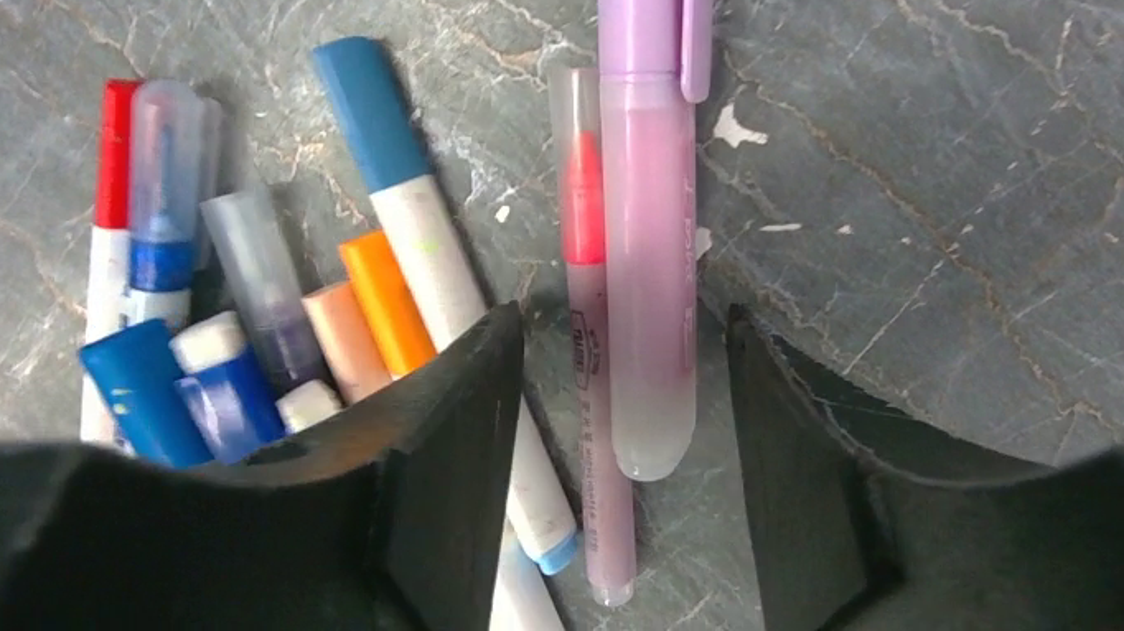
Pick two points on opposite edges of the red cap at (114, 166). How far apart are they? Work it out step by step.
Actual size ≈ 3.0 cm
Endpoints: (109, 228), (123, 79)
Apparent size = √((123 - 109)² + (228 - 79)²) = 150 px
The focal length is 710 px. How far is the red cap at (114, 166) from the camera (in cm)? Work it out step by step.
Depth = focal length · actual size / apparent size = 710 · 3.0 / 150 = 14.2 cm
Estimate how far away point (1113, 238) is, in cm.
14.4
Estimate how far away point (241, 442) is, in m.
0.142
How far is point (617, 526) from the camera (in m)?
0.160
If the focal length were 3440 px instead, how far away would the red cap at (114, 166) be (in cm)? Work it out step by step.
Depth = focal length · actual size / apparent size = 3440 · 3.0 / 150 = 68.8 cm
